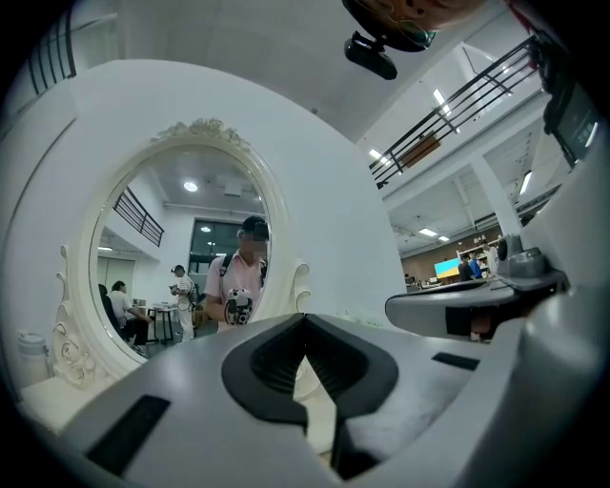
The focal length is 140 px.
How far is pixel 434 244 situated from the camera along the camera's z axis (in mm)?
4419

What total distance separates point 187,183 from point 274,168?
0.860ft

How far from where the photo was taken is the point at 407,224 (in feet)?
11.420

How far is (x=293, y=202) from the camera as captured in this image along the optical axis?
42.1 centimetres

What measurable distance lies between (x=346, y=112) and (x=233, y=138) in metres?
4.568

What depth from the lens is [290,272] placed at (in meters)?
0.310

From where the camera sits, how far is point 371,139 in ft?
12.234

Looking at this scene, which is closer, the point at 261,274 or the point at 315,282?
the point at 261,274

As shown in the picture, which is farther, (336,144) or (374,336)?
(336,144)

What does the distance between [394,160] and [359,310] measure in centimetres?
329.1

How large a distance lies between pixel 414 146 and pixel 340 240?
10.241 ft

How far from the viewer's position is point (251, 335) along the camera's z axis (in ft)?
0.240

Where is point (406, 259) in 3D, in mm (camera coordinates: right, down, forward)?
(4178, 662, 5101)

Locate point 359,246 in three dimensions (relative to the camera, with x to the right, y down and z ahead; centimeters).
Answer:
(21.2, 1.1, 52.2)

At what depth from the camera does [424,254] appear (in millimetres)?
4686

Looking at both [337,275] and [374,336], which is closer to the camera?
[374,336]

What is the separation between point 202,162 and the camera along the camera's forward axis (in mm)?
341

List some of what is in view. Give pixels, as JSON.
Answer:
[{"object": "mirror", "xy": [181, 256]}]
